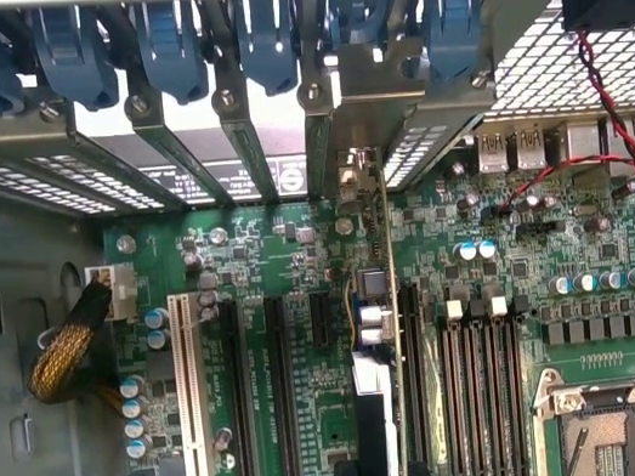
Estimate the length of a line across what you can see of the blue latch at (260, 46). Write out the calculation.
Actual size ≈ 1.1 cm
Edge pixels: (240, 49), (291, 43)
Size in pixels = √((291 − 240)² + (49 − 43)²) = 51 px
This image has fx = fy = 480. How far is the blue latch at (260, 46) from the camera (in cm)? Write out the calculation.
Distance = focal length × actual size / size in pixels = 480 × 1.1 / 51 = 10.4 cm
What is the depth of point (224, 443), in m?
0.220
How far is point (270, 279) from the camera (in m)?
0.223
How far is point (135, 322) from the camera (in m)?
0.218
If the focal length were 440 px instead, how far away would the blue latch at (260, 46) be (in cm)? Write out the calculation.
Distance = focal length × actual size / size in pixels = 440 × 1.1 / 51 = 9.5 cm
